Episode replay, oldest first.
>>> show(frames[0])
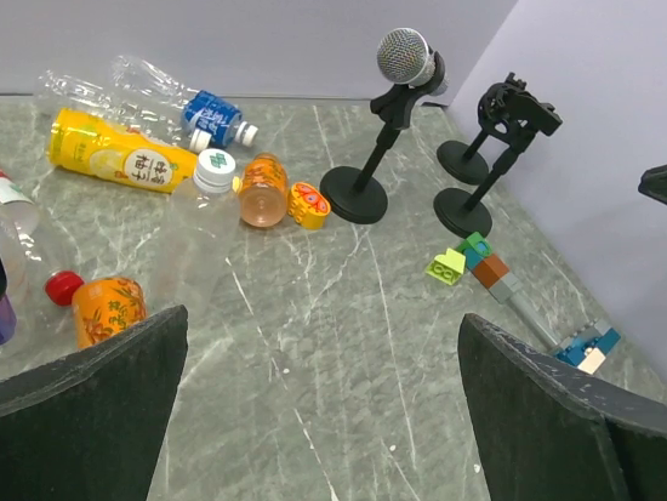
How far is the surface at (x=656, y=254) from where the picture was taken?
Roughly 76.6 cm from the viewpoint.
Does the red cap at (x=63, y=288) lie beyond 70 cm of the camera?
no
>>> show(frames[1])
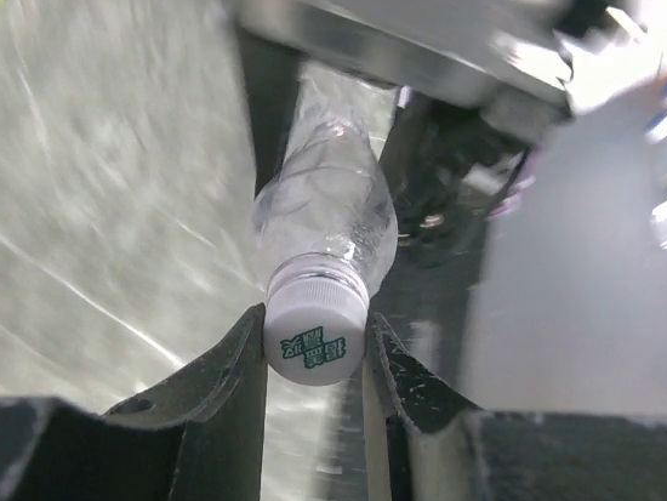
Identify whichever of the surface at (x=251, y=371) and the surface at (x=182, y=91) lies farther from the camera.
Farther: the surface at (x=182, y=91)
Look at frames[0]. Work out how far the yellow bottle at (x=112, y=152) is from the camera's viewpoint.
It's roughly 54.6 cm from the lens.
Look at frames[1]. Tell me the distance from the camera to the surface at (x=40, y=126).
Estimated at 30.1 cm.
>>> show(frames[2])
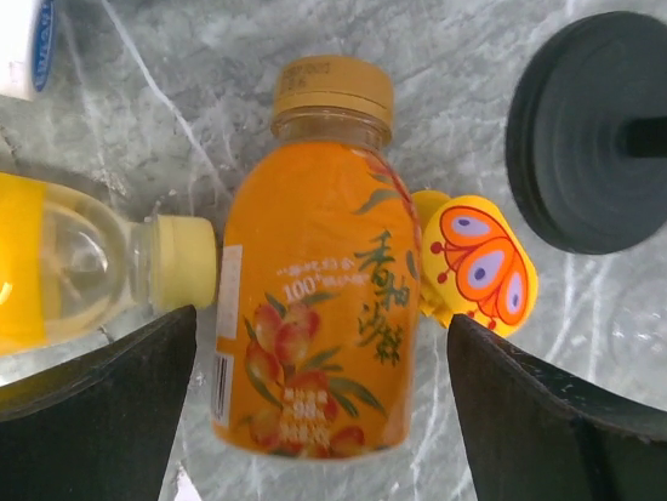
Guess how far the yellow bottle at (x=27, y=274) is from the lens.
I'd estimate 11.6 cm.
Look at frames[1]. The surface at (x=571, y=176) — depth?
It's about 53.8 cm away.
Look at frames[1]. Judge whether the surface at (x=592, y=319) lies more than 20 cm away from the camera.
yes
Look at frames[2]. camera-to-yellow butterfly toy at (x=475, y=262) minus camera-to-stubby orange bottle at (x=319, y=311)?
5.5 cm more distance.
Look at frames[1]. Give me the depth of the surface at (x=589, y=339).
Roughly 50.0 cm from the viewpoint.
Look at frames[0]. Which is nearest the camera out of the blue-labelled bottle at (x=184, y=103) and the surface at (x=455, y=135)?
Pretty sure it's the blue-labelled bottle at (x=184, y=103).
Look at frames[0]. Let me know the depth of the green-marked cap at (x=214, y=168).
It's 36.8 cm away.
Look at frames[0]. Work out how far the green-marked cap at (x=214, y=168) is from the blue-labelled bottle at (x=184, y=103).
I get 34.9 cm.
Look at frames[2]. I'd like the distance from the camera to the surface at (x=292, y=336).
12.2 cm, roughly.
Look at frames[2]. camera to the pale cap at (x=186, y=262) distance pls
About 14.0 cm.
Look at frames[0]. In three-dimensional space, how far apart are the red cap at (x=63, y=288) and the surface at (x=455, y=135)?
I get 78.9 cm.
